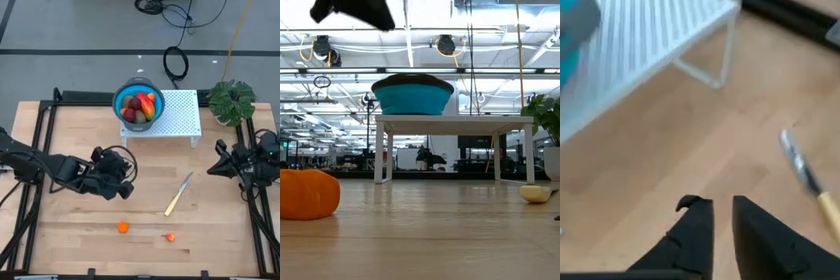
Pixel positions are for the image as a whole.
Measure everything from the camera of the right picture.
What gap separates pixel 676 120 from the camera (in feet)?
1.440

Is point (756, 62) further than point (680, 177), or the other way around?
point (756, 62)

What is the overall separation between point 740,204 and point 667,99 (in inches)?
14.78

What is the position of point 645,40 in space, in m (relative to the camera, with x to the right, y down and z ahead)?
(-0.056, -0.101, 0.319)

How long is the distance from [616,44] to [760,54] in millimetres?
299

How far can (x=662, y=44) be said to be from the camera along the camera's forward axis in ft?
1.042

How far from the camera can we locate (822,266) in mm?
60

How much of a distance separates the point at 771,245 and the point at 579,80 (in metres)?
0.253

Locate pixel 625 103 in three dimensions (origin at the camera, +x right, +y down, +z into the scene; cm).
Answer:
(-10.9, -5.3, 45.2)

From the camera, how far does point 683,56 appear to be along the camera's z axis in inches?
20.68

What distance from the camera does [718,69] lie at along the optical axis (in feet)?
1.673

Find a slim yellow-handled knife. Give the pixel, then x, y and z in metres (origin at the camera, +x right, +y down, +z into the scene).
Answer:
(826,205), at (0.148, 0.077, 0.366)

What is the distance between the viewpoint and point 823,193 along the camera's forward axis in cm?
37.6

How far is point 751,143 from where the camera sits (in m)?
0.423

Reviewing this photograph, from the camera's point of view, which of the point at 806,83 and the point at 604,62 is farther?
the point at 806,83

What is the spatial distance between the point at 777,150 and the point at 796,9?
1.073 ft

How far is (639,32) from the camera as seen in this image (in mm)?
326

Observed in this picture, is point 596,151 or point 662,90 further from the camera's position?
point 662,90
